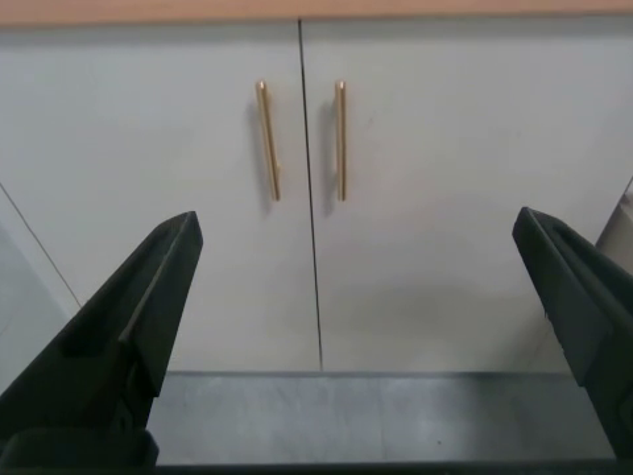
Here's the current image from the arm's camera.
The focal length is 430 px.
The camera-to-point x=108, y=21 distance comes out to 40 cm.
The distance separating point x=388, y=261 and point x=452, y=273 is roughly 10 cm.
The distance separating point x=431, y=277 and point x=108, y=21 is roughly 51 cm.
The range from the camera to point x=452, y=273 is 64 cm.
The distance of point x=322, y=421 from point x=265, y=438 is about 11 cm.
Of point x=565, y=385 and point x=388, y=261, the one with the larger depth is point x=565, y=385.
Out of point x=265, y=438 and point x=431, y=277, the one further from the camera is point x=265, y=438.
